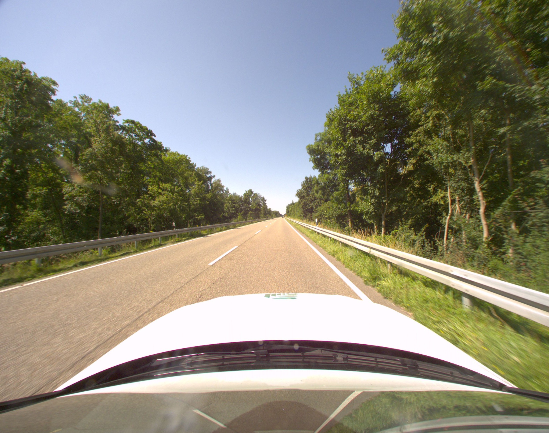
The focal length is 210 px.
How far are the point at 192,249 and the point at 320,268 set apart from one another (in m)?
6.78

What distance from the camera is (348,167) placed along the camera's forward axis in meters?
14.0

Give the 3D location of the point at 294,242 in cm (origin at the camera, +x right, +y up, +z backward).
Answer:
(92, -158, -1202)

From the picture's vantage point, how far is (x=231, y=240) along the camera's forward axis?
13958mm

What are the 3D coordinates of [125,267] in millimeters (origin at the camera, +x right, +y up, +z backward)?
(-4875, -1663, -6566)

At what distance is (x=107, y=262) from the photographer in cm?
748

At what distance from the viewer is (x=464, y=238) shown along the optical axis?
668 centimetres

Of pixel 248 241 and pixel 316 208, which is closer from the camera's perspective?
pixel 248 241

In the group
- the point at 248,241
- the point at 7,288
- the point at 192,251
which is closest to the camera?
the point at 7,288

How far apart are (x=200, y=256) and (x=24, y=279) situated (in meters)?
4.40

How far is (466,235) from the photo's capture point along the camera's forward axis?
796cm

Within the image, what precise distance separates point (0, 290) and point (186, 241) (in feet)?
30.0

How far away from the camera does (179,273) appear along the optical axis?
571 cm

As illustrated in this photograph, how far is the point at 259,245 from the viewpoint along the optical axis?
1115 centimetres

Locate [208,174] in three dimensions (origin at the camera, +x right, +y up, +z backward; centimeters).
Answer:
(-2387, 1375, -6985)

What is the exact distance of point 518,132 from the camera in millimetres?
4943

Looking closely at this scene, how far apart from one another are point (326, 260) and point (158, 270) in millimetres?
5331

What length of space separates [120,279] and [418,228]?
29579 mm

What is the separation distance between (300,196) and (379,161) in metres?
33.4

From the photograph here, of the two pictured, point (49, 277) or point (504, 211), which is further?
point (504, 211)

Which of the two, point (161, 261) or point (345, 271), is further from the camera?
point (161, 261)

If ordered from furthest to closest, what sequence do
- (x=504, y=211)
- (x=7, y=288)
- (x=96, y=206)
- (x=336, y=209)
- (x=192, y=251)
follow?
(x=336, y=209) → (x=96, y=206) → (x=192, y=251) → (x=504, y=211) → (x=7, y=288)

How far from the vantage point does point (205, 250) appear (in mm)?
9652
